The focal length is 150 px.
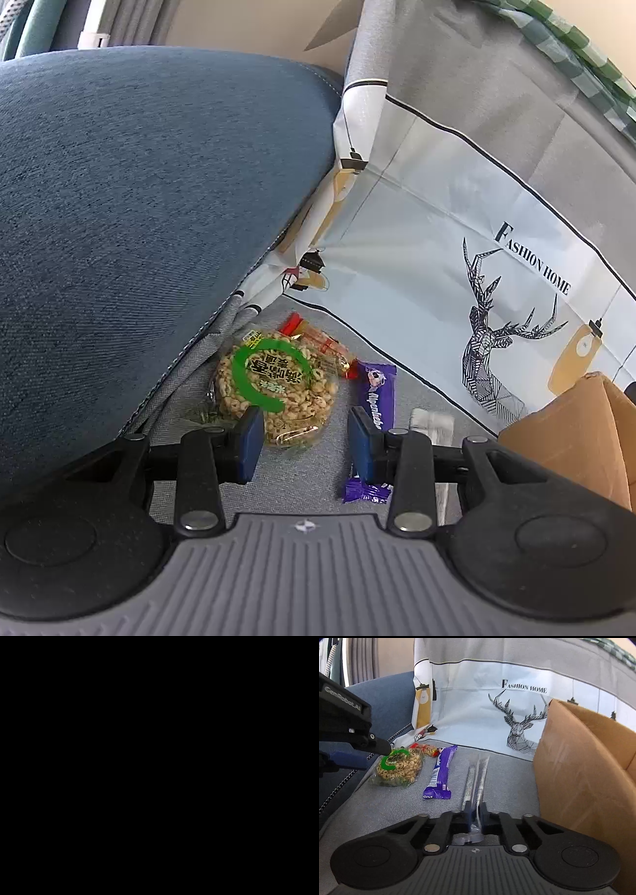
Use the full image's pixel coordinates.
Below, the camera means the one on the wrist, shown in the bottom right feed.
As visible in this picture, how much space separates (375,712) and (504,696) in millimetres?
315

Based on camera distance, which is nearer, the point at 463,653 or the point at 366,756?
the point at 366,756

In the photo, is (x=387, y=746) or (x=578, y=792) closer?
(x=578, y=792)

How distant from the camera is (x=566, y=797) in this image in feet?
0.407

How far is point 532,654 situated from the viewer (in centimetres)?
30.5

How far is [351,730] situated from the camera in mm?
78

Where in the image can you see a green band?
(399, 764)

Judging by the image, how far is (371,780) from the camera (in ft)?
0.701

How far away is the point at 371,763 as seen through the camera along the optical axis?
0.744ft

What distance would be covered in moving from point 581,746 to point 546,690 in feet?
1.047

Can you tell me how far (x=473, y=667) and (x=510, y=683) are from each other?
116 mm

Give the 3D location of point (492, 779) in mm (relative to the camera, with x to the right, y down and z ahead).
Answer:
(27, 14, 237)

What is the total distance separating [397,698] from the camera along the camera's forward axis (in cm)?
25.8

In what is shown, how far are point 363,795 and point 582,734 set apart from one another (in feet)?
0.966

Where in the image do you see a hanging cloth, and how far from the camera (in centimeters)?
(497, 703), 35.9 centimeters

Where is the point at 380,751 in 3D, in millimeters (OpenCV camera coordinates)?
(-92, -18, 121)

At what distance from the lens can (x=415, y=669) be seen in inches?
11.77

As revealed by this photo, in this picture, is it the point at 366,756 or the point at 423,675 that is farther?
the point at 423,675

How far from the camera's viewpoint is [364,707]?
0.078 meters
